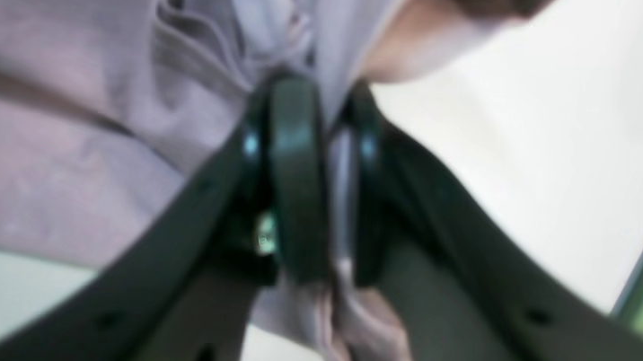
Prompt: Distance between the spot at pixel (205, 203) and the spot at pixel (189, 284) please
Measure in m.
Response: 0.02 m

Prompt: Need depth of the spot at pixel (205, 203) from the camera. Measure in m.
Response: 0.08 m

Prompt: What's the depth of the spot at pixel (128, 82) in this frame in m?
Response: 0.15 m

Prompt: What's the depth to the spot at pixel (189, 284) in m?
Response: 0.07 m

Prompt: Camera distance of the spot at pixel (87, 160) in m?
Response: 0.16 m

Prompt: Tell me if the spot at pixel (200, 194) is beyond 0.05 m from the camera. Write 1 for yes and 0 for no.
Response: 1

